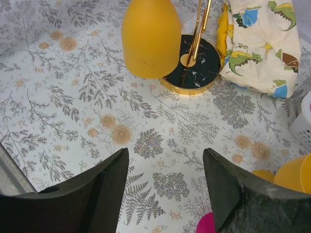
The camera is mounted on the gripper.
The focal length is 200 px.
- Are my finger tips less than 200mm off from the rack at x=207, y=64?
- Nope.
